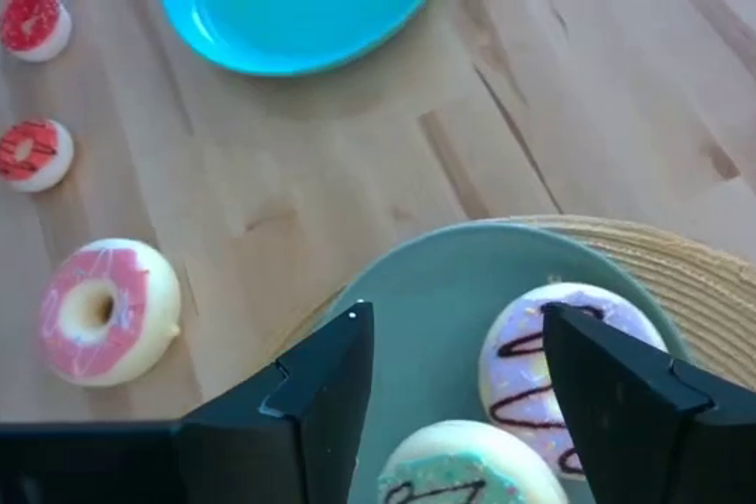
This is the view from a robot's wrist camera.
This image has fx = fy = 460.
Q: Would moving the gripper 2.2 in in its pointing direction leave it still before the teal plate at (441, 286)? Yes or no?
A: Yes.
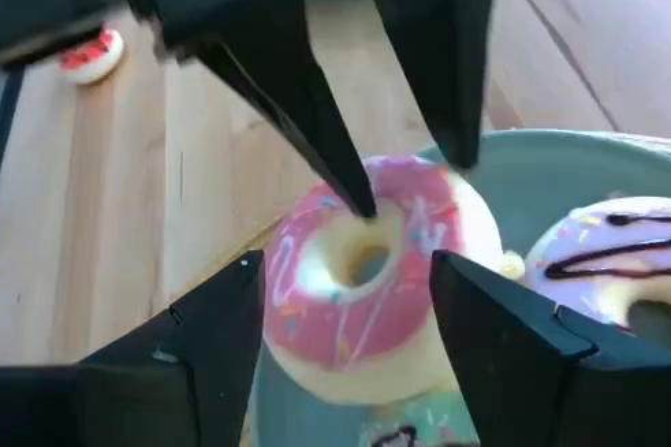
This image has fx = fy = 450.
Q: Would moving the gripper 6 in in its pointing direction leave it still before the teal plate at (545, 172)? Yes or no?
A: No.
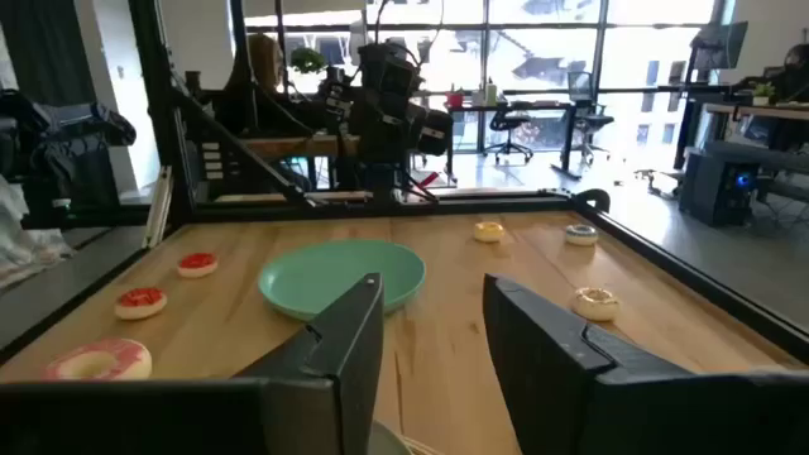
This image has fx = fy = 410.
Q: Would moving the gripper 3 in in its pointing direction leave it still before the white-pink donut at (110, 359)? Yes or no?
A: Yes.
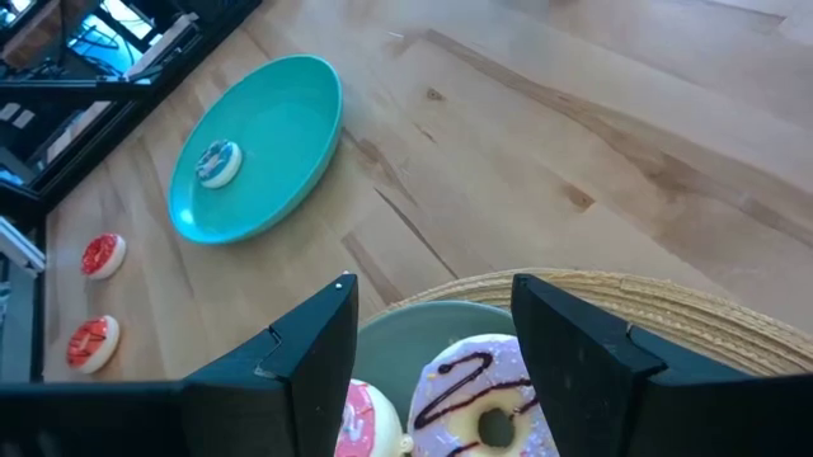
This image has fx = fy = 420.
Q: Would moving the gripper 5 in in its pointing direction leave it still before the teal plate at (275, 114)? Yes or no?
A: Yes.
